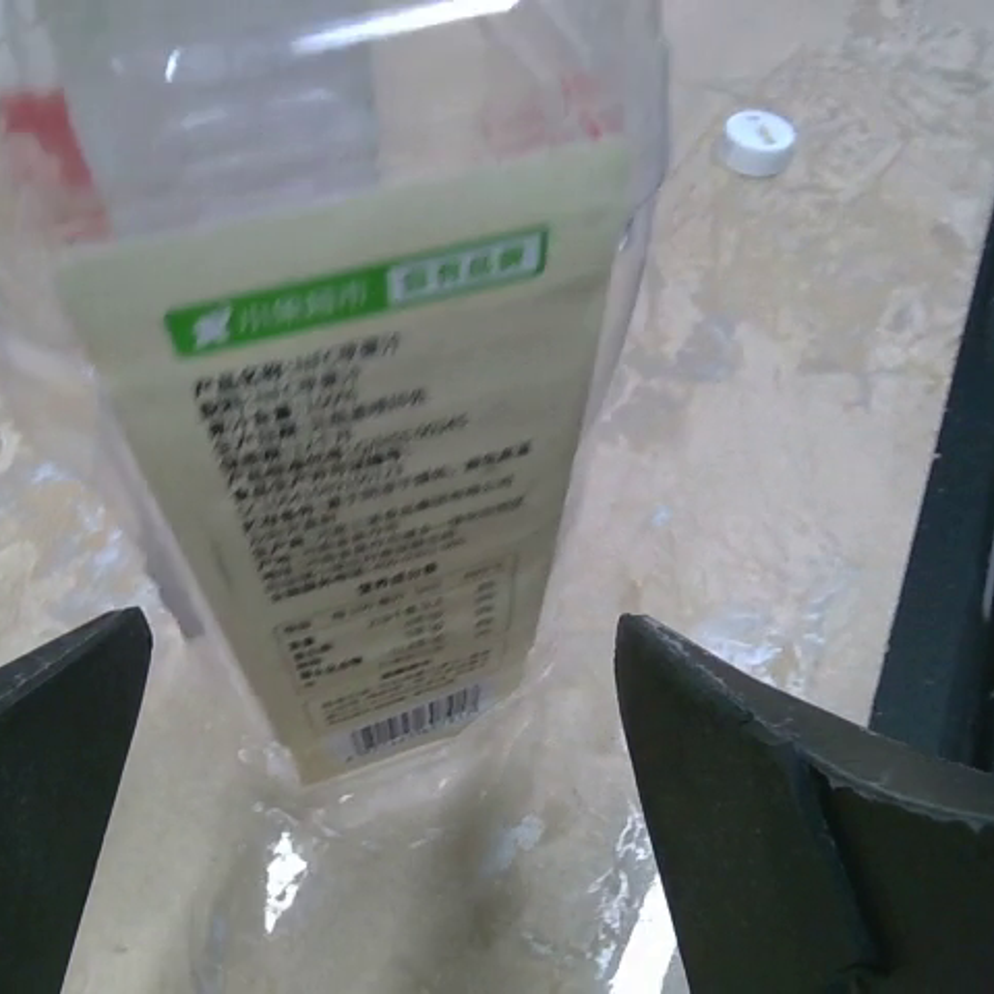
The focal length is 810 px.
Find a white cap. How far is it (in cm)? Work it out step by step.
Location: (758, 139)
Opposite edges: (722, 136), (793, 150)
Apparent span = √((793 - 722)² + (150 - 136)²) = 72 px
True span ≈ 2.9 cm
Depth = focal length × true span / apparent span = 810 × 2.9 / 72 = 32.6 cm
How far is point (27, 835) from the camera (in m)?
0.103
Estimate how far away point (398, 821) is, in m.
0.196
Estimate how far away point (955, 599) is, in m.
0.231
